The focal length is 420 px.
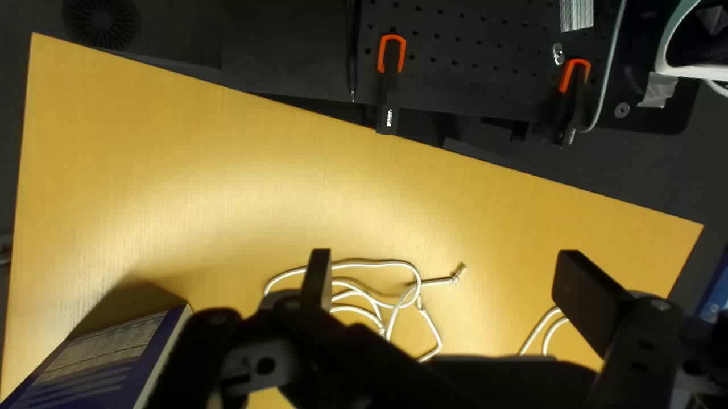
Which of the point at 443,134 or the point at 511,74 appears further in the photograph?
the point at 443,134

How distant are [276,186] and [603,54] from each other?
42.6 cm

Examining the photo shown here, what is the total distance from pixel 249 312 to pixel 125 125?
28.1 centimetres

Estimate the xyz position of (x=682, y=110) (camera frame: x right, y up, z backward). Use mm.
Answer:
(418, 127, -551)

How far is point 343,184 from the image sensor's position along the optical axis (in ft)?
1.759

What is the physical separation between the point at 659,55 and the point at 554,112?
0.144m

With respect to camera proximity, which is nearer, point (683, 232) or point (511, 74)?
point (511, 74)

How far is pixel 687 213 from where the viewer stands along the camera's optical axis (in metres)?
0.632

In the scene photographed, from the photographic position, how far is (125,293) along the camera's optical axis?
1.766 feet

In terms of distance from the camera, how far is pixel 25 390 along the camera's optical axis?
0.440 m

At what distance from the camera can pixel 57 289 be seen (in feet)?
1.724

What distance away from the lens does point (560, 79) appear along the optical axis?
1.650 feet

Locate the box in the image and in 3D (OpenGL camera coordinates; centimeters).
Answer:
[96,363], at (-30.0, -17.5, -46.6)

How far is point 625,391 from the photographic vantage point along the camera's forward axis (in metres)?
0.075

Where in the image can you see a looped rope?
(373, 263)

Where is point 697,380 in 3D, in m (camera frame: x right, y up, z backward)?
(0.089, -0.047, -0.113)

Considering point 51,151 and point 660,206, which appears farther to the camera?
point 660,206

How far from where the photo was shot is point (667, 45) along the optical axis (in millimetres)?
371

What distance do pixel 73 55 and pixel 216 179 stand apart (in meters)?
0.200
